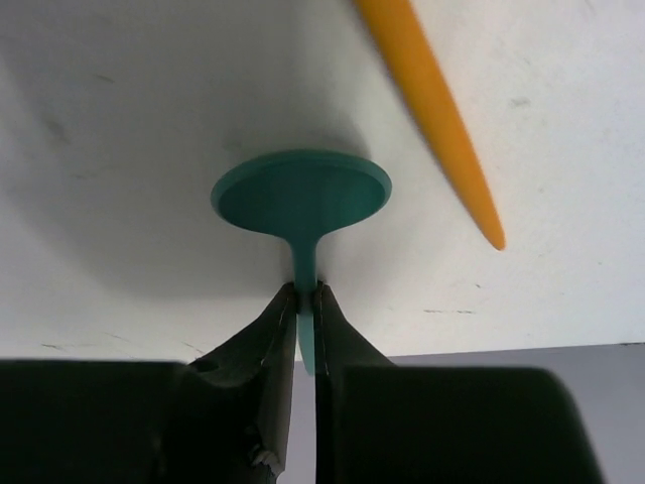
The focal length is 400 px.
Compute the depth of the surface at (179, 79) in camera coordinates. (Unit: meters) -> 0.078
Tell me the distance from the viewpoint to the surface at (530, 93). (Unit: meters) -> 0.087
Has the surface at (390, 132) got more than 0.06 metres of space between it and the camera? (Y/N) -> Y
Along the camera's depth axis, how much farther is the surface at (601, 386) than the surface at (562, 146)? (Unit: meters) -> 0.210
